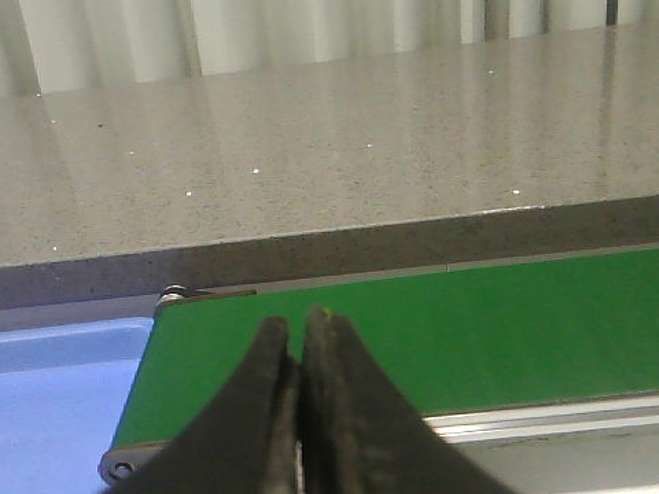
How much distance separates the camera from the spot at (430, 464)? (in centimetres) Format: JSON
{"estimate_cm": 7.2}
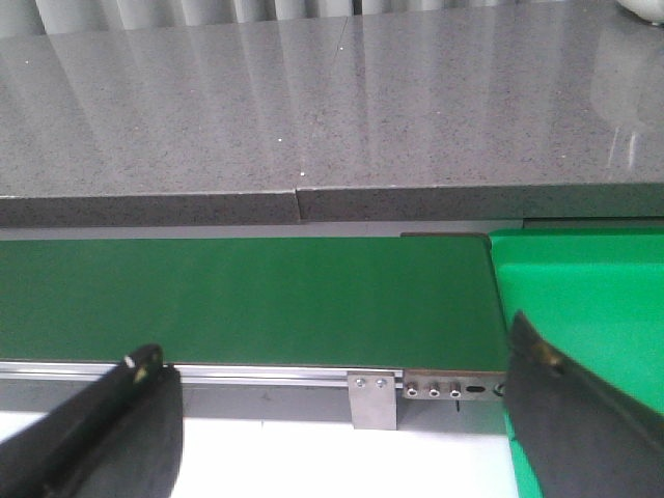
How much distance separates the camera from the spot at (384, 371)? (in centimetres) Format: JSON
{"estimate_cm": 35.7}
